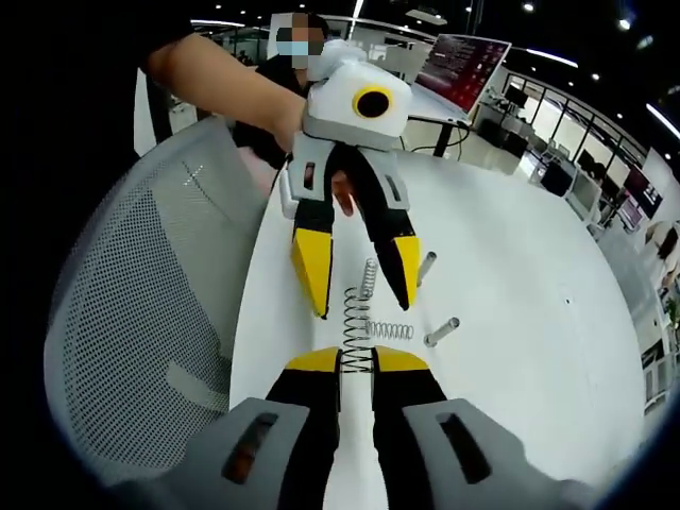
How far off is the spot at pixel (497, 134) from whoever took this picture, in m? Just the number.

3.585

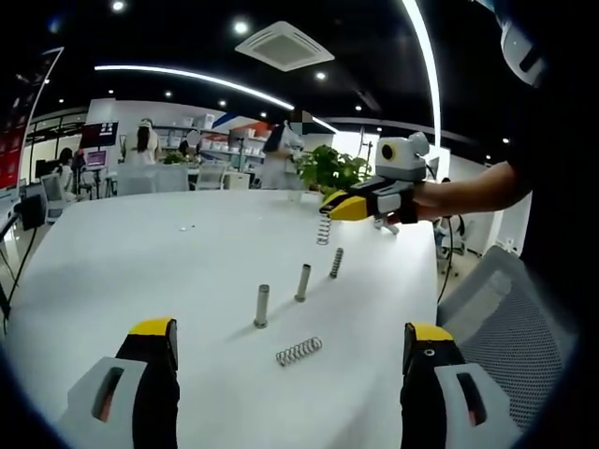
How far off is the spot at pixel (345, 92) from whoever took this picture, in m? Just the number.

3.439

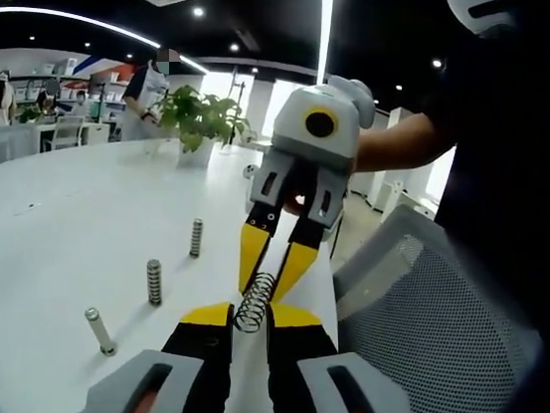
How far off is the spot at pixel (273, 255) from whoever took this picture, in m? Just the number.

0.350

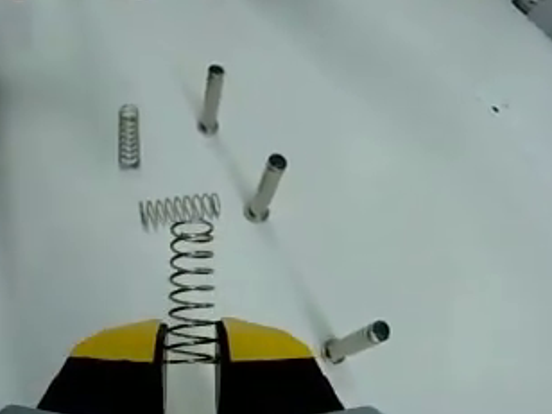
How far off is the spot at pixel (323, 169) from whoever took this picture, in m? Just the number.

0.299

